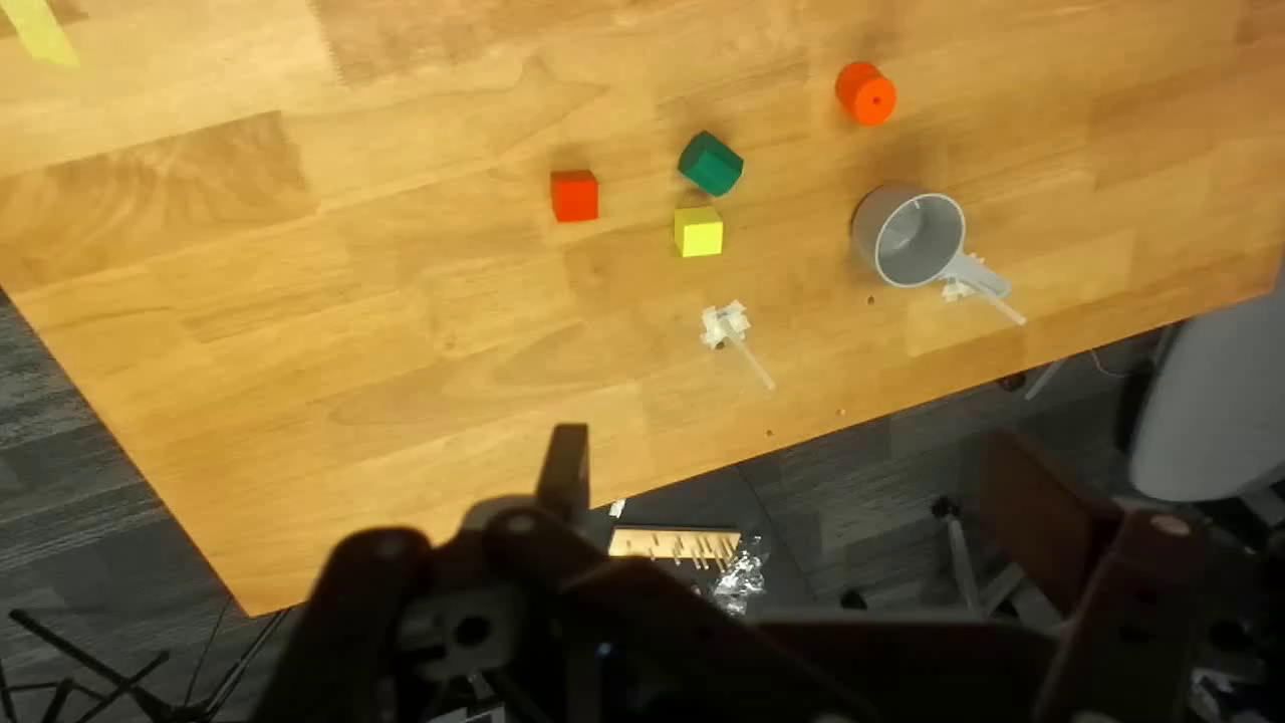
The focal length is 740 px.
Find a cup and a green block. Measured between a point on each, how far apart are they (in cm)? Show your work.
Cup: pixel (908, 219), depth: about 68.6 cm
Green block: pixel (711, 164), depth: about 57.6 cm
Gap across the image: about 19.4 cm
Depth gap = 68.6 - 57.6 = 11.0 cm
Total distance = sqrt(gap across the image^2 + depth gap^2) = sqrt(19.4^2 + 11.0^2) = 22.3 cm
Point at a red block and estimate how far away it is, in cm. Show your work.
Location: (573, 184)
Edge pixels: (574, 171), (574, 221)
Size in pixels = 221 - 171 = 50 px
Physical size: about 3.8 cm
Depth = focal length * physical size / size in pixels = 740 * 3.8 / 50 = 56.2 cm
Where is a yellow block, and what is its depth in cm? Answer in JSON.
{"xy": [698, 224], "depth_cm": 61.0}
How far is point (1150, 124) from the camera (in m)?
0.712
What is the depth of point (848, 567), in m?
2.288
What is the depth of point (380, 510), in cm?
71.1
